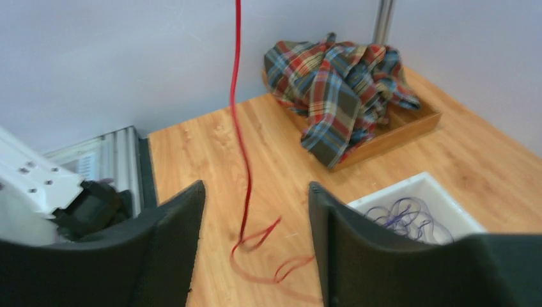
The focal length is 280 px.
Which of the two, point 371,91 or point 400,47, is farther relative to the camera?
point 400,47

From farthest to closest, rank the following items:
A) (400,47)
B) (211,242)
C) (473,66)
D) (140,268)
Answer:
(400,47) → (473,66) → (211,242) → (140,268)

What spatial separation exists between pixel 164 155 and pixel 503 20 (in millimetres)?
724

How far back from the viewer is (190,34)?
60.7cm

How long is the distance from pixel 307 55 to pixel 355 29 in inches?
12.05

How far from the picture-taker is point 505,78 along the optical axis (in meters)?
0.527

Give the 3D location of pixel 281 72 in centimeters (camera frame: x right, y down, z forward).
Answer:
(2.7, -16.4, 57.0)

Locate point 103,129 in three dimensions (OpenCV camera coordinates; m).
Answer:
(-0.414, -0.056, 0.687)

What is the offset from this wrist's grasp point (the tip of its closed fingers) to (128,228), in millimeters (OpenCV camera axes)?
(-37, 4, -65)

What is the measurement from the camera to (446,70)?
641 millimetres

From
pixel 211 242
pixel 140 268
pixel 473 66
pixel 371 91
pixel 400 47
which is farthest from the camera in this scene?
pixel 400 47

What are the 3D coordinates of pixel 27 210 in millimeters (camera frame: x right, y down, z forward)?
(-497, 120, 560)

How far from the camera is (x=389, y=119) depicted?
570mm

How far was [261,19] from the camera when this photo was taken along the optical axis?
25.22 inches

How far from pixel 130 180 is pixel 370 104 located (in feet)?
1.709

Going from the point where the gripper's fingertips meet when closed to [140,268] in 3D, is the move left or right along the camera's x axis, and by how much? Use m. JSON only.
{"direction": "left", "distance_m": 0.027}

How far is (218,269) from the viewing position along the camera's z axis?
1.462ft

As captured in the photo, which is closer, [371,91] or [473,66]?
[371,91]

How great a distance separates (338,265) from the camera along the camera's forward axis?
0.275ft

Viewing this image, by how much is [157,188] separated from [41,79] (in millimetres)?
329

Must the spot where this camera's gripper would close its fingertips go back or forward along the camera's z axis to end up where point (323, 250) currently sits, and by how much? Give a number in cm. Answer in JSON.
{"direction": "back", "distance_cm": 4.3}

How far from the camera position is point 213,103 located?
750 millimetres

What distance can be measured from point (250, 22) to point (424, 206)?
0.527 metres

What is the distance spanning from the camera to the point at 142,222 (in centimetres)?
8.8

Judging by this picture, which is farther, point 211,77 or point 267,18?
point 211,77

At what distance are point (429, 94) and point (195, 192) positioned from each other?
2.310ft

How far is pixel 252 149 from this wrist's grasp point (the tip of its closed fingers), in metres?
0.463
